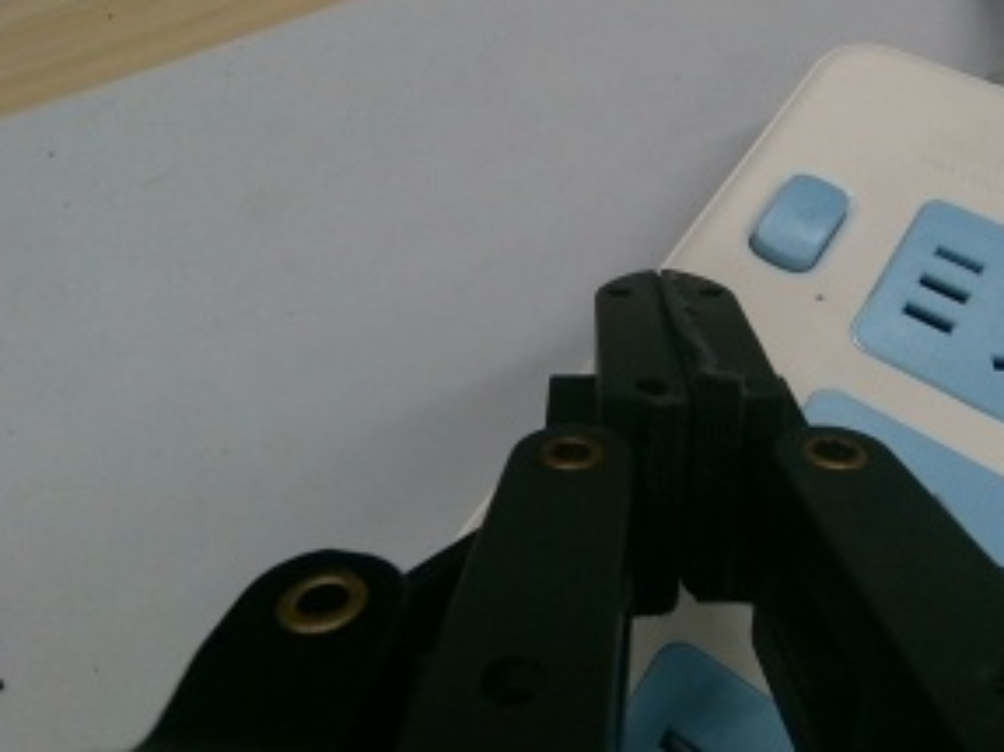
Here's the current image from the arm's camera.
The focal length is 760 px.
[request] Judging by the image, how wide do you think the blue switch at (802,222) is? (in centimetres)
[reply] 1.1 cm
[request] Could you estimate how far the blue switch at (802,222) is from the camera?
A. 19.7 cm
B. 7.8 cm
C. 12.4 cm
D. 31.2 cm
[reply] C.
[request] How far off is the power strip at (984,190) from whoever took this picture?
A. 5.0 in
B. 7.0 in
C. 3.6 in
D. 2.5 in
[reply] A.
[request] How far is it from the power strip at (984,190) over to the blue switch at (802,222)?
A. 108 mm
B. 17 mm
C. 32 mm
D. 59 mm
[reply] C.
